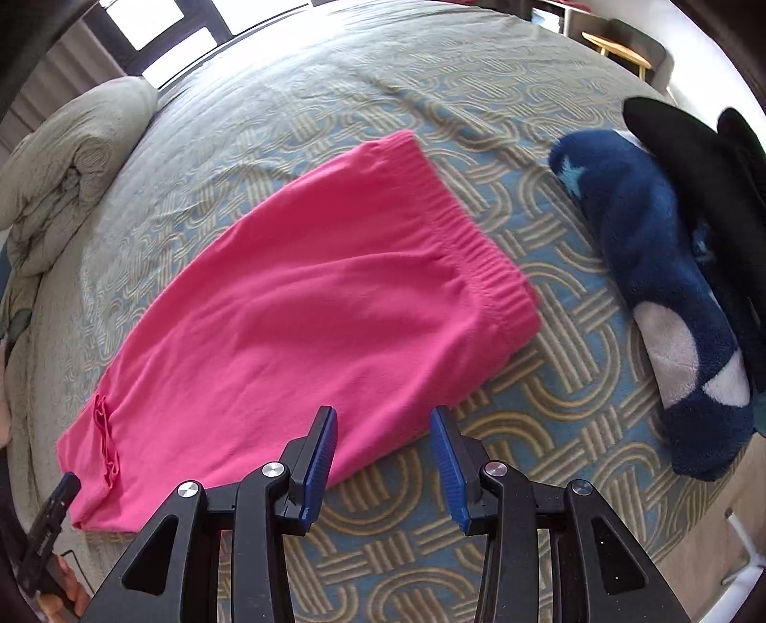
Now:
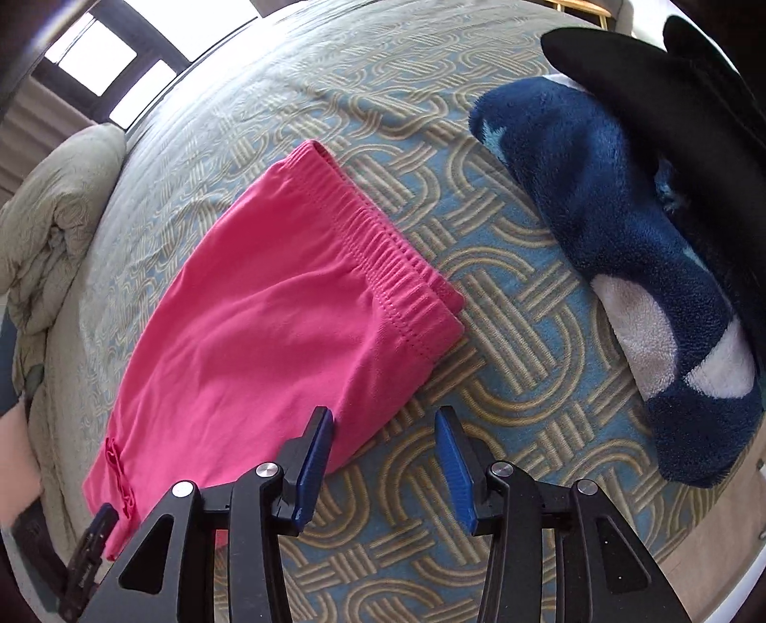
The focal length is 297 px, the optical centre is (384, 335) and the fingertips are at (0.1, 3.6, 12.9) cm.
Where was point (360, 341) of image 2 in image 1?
[442, 325]
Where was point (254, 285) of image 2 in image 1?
[323, 255]
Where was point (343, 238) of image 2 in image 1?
[432, 227]
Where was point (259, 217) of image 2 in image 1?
[343, 189]
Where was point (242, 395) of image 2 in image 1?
[293, 364]
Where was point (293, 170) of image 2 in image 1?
[390, 153]
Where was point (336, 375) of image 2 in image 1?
[413, 355]
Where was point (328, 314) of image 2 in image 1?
[412, 295]
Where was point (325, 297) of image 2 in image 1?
[410, 279]
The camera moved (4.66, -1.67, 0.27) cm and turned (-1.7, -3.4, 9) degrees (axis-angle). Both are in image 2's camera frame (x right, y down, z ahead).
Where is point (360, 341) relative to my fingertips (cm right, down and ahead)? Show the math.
In image 1: (442, 325)
Lens distortion: small
Without the rotation = (442, 325) rotated by (1.7, 3.4, -9) degrees = (458, 306)
Disparity in x = 458 - 360 = 98 px
Pixels from centre = 458 - 384 = 74 px
Depth = (focal length · move right - pixels from centre · move ahead) / disparity = (297 · 4.66 - 74 · 0.27) / 98 = (1384.02 - 19.98) / 98 = 1364.04 / 98 = 13.9 cm
Right of the camera = (x - centre x) · depth / focal length = (360 - 384) · 13.9 / 297 = -1.1 cm
Down from the camera = (y - centre y) · depth / focal length = (341 - 335) · 13.9 / 297 = 0.3 cm
Offset = (right, down, depth) - fingertips = (-1.1, 0.3, 13.9) - (0.1, 3.6, 12.9) = (-1.2, -3.3, 1.0) cm
Between the fingers? no
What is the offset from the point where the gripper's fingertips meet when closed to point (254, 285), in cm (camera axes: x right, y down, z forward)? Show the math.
In image 1: (323, 255)
Lens distortion: too large to triangulate
Depth ≈ 16.7 cm
Right of the camera ≈ -7.9 cm
Down from the camera ≈ -3.1 cm
Offset = (right, down, depth) - fingertips = (-7.9, -3.1, 16.7) - (0.1, 3.6, 12.9) = (-8.0, -6.7, 3.8) cm
Between the fingers? no
